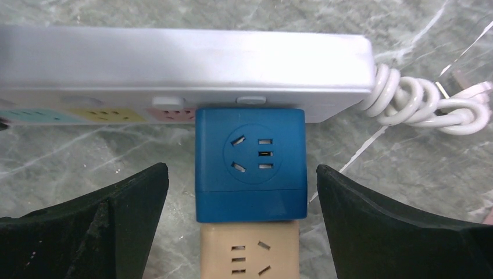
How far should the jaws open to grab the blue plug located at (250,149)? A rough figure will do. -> Around 5cm, I'd say.
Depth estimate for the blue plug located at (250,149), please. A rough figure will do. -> The blue plug located at (250,149) sits about 12cm away.
